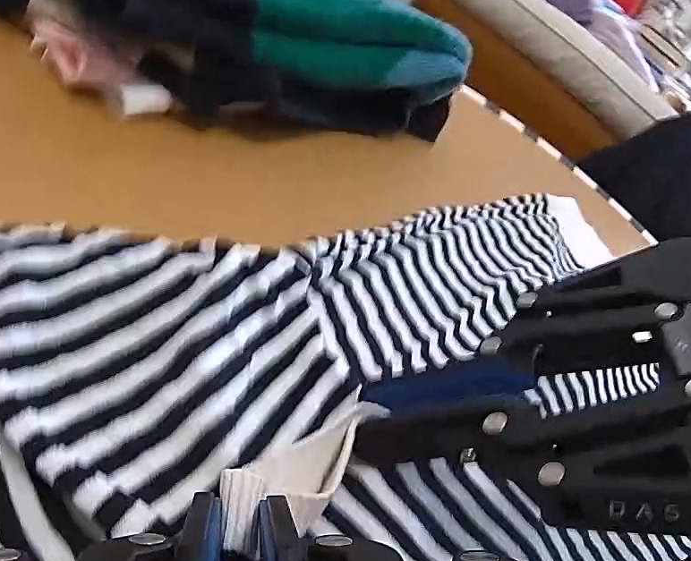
How far is it from pixel column 329, row 381 over to pixel column 136, row 133? Report lengths in cm. Roughly is fine.
That's roughly 16 cm.

I'd like to know which is nearer the camera: pixel column 663, row 27 or pixel column 233, row 422.
Pixel column 233, row 422, by the look of it.

Pixel column 149, row 182: more than 45 cm from the lens or not? Return a boolean.
false

How far would I have to move to get from pixel column 540, row 91 to pixel column 405, row 527 in a straight line? Report lengths in cm. Roughly is fine.
It comes to 134 cm.

What depth does the camera see pixel column 540, row 91 at? Report lengths in cm. Roughly is fine.
Roughly 139 cm from the viewpoint.

Depth check: which is nearer the camera, pixel column 405, row 527 or pixel column 136, row 133?
Pretty sure it's pixel column 405, row 527.

